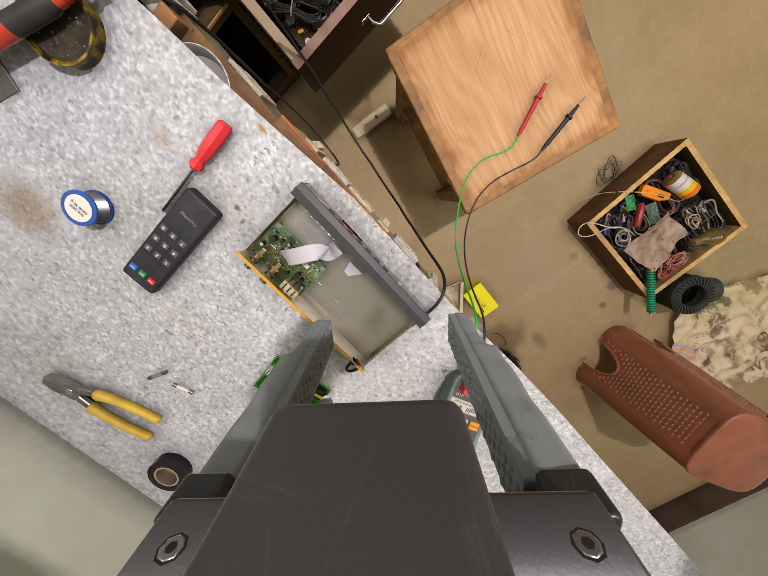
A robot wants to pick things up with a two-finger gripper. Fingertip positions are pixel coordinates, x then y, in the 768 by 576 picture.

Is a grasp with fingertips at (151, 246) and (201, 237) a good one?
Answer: No

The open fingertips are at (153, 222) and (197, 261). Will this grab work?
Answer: Yes

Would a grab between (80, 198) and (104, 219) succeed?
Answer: No

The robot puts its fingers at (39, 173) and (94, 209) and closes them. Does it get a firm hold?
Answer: No

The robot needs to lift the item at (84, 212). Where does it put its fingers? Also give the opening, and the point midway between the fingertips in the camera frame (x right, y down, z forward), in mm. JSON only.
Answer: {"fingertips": [[85, 181], [101, 232]], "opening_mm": 62, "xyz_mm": [-360, -100, 365]}

